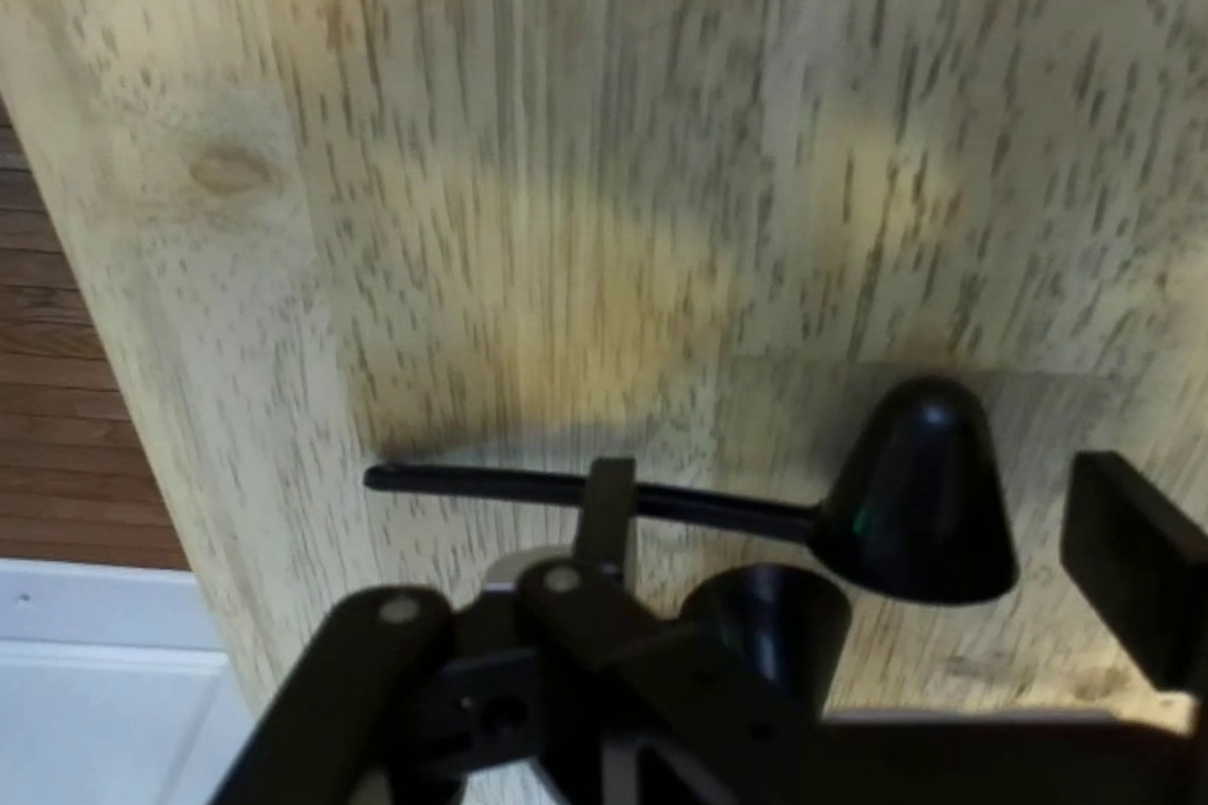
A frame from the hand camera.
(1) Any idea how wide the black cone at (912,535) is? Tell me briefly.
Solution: About 3.0 cm.
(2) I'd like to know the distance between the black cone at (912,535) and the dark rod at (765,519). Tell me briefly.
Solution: Roughly 2.6 cm in a straight line.
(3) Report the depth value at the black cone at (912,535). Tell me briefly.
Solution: 15.6 cm, roughly.
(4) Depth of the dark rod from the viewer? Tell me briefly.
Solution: About 16.7 cm.
